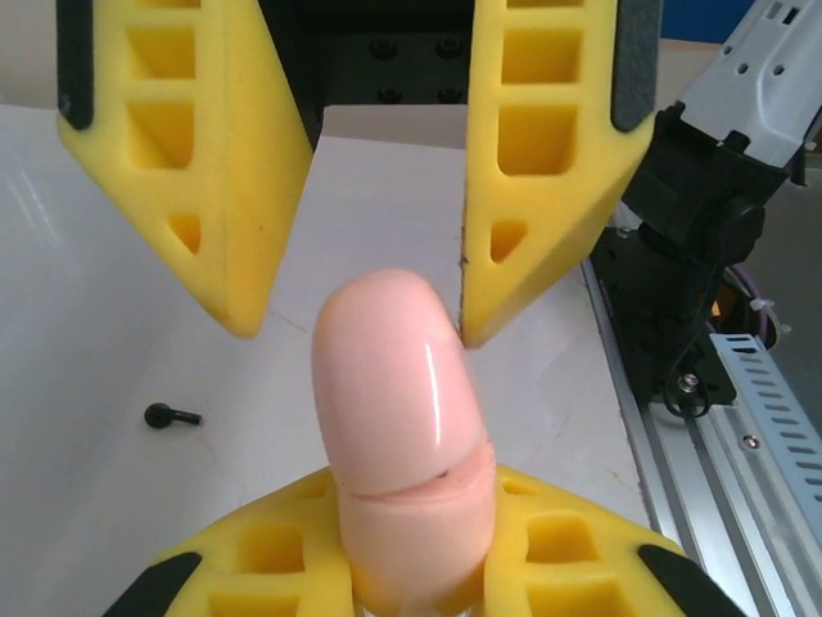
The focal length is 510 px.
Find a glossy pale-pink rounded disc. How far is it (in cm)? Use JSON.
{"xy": [392, 387], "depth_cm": 5.7}
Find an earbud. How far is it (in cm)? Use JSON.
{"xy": [171, 414], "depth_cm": 30.2}
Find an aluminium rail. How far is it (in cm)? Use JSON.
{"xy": [719, 426], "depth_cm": 33.6}
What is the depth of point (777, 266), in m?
0.48
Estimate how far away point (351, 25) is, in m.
0.12
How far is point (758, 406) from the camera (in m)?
0.35
